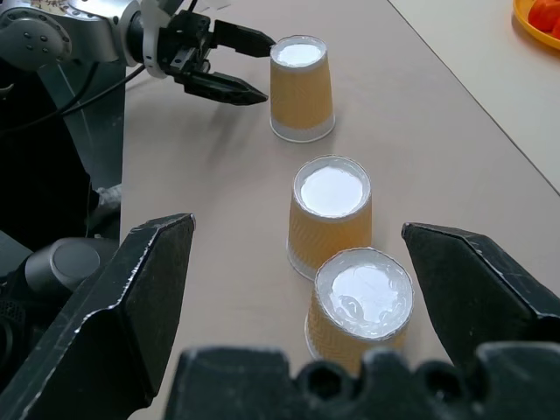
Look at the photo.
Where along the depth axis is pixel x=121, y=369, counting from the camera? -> Looking through the camera, pixel x=121, y=369 is about 6.3 cm away.
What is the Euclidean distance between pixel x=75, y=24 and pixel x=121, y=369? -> The distance separating pixel x=75, y=24 and pixel x=121, y=369 is roughly 33.9 cm.
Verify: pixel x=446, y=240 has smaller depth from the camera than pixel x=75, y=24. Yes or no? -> yes
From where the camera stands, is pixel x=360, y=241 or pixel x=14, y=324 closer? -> Comparing how far pixel x=360, y=241 and pixel x=14, y=324 are from the camera, the nearer is pixel x=360, y=241.
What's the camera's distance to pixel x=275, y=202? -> Pixel x=275, y=202 has a depth from the camera of 32.9 cm.
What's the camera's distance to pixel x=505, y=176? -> The depth of pixel x=505, y=176 is 32.1 cm.
